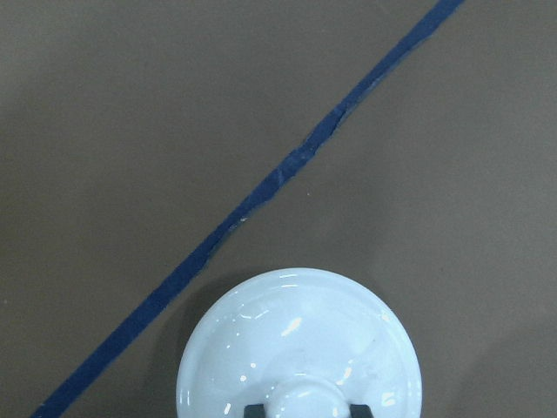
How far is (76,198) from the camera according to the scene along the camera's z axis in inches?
7.57

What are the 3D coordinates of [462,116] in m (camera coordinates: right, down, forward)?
(0.092, -0.047, 0.203)

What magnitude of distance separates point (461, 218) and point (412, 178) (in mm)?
31

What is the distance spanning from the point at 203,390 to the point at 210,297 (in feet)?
0.132

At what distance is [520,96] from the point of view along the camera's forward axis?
8.06 inches

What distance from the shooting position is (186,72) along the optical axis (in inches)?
7.86

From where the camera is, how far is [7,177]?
19.2cm

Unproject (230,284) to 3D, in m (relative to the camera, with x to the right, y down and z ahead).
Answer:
(-0.023, 0.035, 0.192)

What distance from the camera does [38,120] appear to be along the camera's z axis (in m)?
0.195

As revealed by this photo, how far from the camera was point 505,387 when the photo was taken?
19.4 cm

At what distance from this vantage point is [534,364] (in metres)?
0.196

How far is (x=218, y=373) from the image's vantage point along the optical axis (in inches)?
6.78

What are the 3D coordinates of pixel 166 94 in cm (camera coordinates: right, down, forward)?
(-5.5, -5.7, 19.8)

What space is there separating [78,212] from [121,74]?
7.0 cm

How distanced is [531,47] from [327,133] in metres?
0.116

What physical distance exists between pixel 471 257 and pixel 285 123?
0.369ft

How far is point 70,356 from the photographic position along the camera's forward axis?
186mm

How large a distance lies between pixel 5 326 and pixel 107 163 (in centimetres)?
8.9
